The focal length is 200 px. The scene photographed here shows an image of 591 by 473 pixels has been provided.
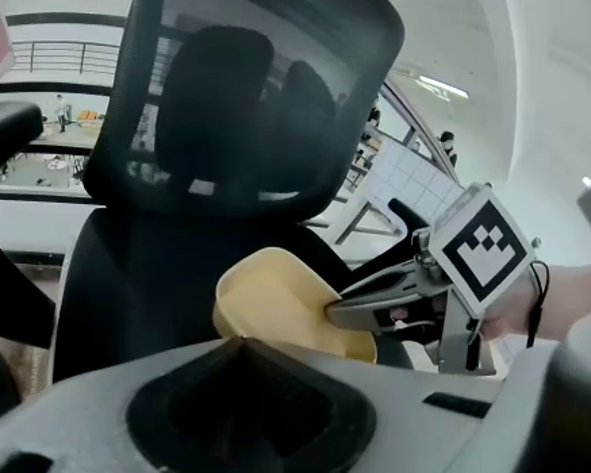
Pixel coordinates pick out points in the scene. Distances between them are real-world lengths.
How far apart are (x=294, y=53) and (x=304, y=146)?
160 millimetres

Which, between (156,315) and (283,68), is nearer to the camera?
(156,315)

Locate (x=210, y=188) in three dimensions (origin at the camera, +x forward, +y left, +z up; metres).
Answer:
(0.323, 0.142, 0.084)

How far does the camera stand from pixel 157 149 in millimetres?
225

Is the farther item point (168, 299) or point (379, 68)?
point (379, 68)

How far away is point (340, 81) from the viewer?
13.17 inches

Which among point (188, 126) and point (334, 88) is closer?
point (188, 126)

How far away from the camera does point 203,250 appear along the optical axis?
29.5 cm

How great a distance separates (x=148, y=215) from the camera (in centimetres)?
28.0

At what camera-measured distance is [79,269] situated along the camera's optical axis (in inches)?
5.92

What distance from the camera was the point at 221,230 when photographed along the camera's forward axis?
360mm

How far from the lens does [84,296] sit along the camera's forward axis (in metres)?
0.138

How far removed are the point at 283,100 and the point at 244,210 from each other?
21.4 cm

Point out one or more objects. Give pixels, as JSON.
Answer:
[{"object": "dish", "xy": [273, 296]}]

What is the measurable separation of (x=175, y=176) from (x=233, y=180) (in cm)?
10.1

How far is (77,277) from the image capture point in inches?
5.66

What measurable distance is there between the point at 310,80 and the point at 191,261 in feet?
1.149

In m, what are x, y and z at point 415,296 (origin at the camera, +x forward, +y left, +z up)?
(0.159, -0.098, -0.047)
